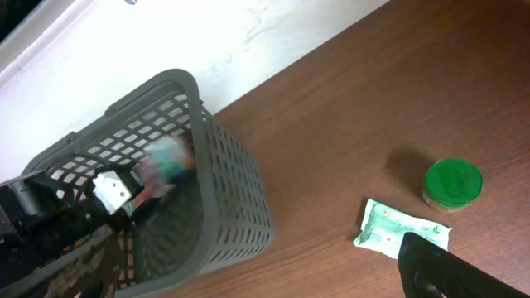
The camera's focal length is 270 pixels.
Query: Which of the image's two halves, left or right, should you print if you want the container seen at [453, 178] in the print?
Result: right
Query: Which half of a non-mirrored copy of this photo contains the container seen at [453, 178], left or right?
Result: right
